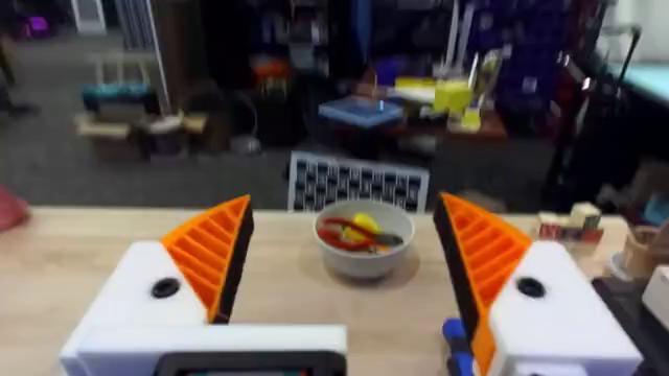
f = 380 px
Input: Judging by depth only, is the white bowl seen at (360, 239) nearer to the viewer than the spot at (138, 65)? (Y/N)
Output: Y.
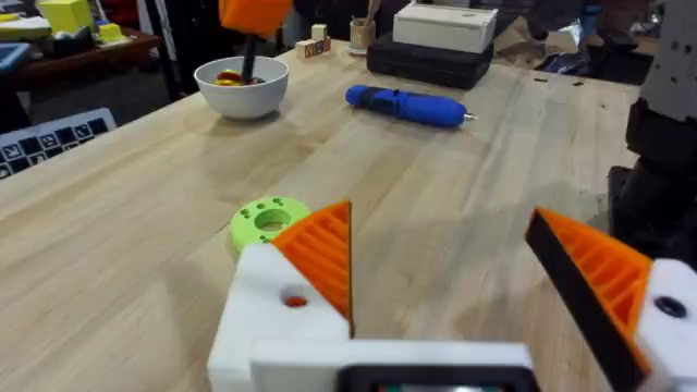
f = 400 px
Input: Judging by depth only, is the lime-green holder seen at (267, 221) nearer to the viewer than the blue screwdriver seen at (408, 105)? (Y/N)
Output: Y.
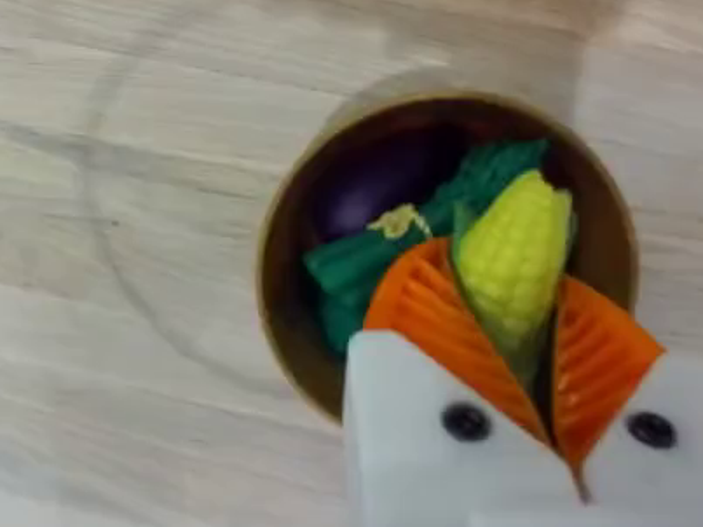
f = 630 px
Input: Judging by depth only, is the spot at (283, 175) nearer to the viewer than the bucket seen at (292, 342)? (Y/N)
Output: N.
